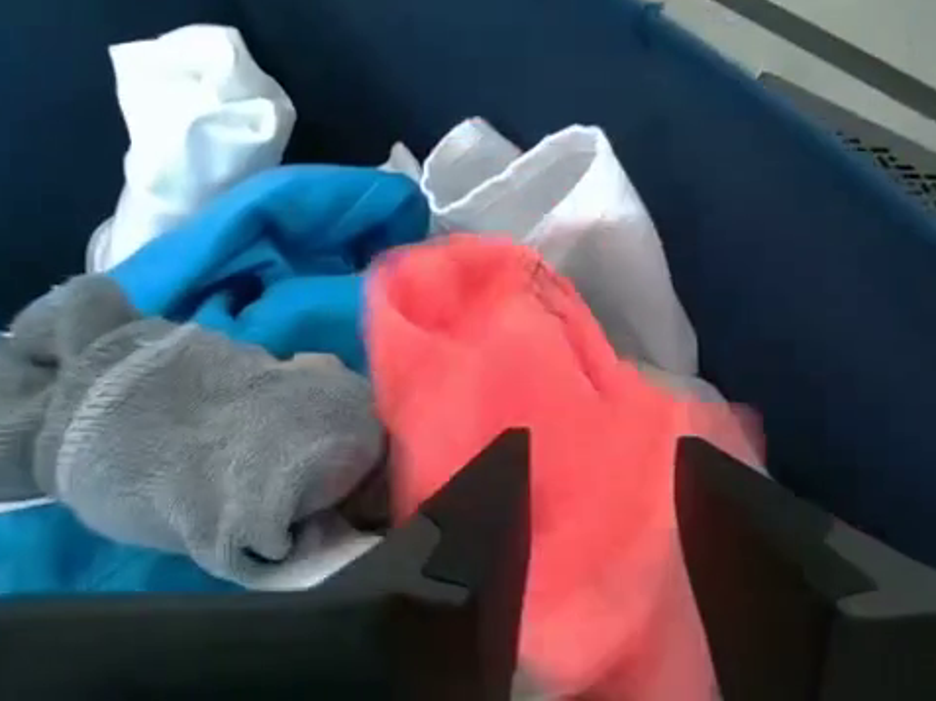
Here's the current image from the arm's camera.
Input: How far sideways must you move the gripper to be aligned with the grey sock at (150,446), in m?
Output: left by 0.092
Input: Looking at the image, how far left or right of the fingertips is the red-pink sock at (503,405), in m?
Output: left by 0.019
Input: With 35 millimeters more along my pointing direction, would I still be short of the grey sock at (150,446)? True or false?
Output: False
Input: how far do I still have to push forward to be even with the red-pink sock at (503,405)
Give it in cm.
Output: 2.4
